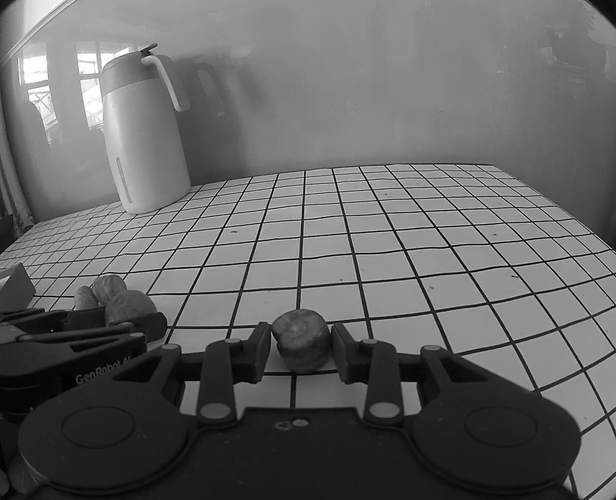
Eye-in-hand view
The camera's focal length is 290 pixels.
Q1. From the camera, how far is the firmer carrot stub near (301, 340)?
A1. About 13 centimeters from the camera.

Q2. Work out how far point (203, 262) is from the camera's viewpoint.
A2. 27 centimeters from the camera.

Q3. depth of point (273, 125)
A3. It's about 48 centimeters away.

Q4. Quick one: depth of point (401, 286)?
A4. 21 centimeters, roughly.

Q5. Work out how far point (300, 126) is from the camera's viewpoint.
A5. Roughly 48 centimeters.

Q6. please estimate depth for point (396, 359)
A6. It's 8 centimeters away.

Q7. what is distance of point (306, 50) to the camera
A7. Maybe 40 centimeters.

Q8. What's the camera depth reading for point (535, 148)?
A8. 45 centimeters from the camera.

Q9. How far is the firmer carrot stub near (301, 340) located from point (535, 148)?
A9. 68 centimeters

